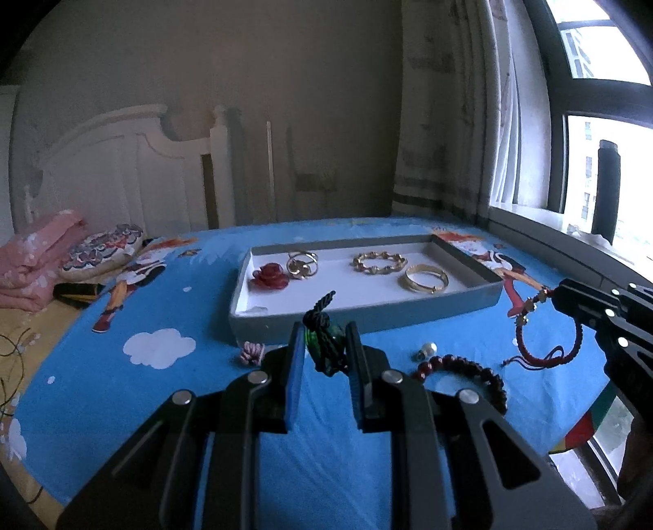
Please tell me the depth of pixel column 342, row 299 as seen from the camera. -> approx. 27.8 centimeters
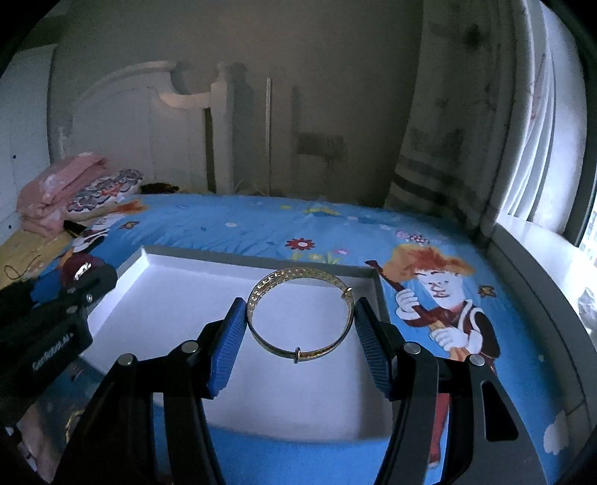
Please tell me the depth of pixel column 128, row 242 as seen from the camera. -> approx. 31.2 centimeters
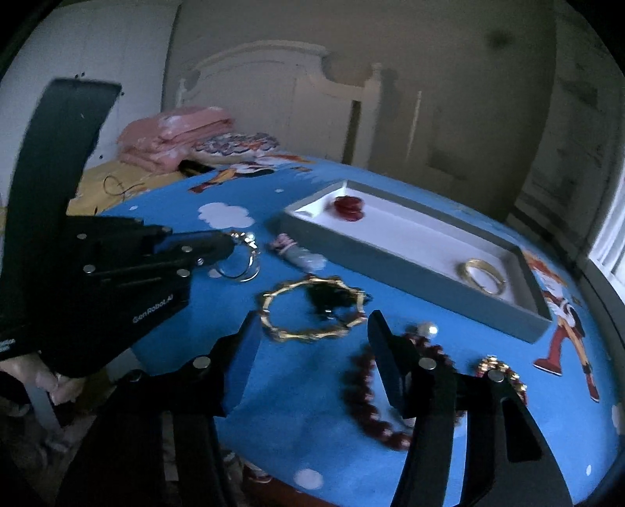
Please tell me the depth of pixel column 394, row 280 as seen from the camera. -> approx. 20.2 centimeters
